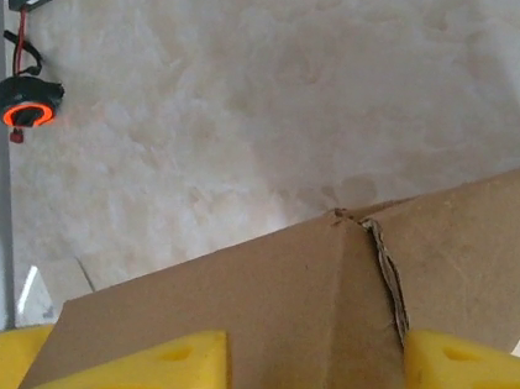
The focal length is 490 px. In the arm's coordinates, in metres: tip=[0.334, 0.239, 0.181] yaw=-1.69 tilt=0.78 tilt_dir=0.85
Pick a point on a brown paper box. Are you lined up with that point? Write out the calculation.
Brown paper box: pixel (316, 299)
Where the gripper would land if lowered vertically: (318, 353)
Error right in the picture: about -0.004 m
Error up in the picture: about 0.009 m
Picture right, in the arm's axes = (cos(yaw), sin(yaw)) = (cos(-1.69), sin(-1.69)) = (-0.119, -0.993)
Picture up, in the arm's axes = (-sin(yaw), cos(yaw)) = (0.993, -0.119)
Move = error right * picture right + error up * picture up = -0.004 * (-0.119, -0.993) + 0.009 * (0.993, -0.119) = (0.009, 0.003) m
Target = tip + move = (0.334, 0.239) + (0.009, 0.003) = (0.343, 0.242) m
Distance to move = sqrt(0.009^2 + 0.003^2) = 0.009 m
Lined up (within 0.02 m)? 0.009 < 0.02, so yes
